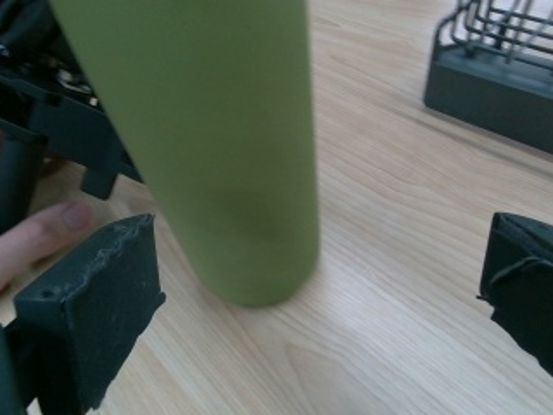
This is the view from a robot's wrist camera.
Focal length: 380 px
| direct distance pixel (203, 279)–the bottle at (208, 147) | 9 cm |
| pixel (446, 251) range from camera | 20 cm |
| pixel (453, 109) vs the bottle at (208, 147) closest | the bottle at (208, 147) |
| deeper of pixel (498, 78) and pixel (203, 279) | pixel (498, 78) |
| deeper object, pixel (0, 28) vs pixel (90, 389) | pixel (0, 28) |
| sensor-to-pixel (277, 365) distance | 17 cm |
